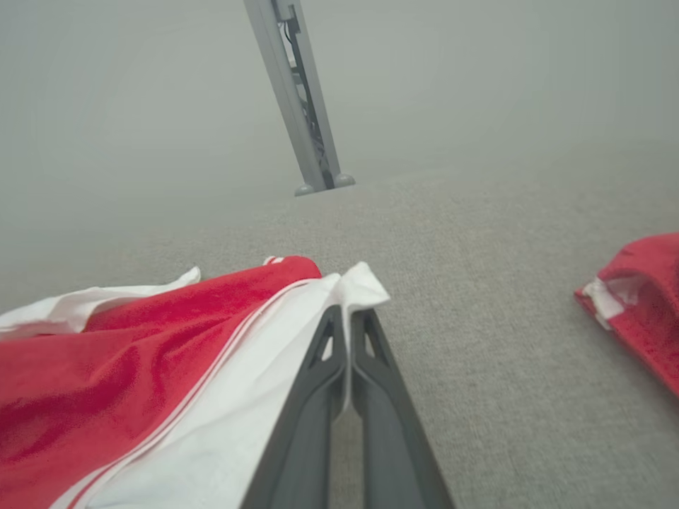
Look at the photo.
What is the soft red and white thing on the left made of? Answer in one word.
Fabric
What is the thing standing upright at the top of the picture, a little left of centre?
It is a grey metal post.
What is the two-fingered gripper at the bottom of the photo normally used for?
It is used for grasping and holding things.
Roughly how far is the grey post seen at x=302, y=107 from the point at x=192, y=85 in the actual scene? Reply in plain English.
Somewhere around 17.1 cm.
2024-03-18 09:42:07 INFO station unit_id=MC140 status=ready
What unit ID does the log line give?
The unit ID in the log line is MC140.
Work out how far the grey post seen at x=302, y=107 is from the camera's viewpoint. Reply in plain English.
Approximately 59.7 cm.
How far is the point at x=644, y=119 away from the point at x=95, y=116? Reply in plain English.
Around 92.7 cm.
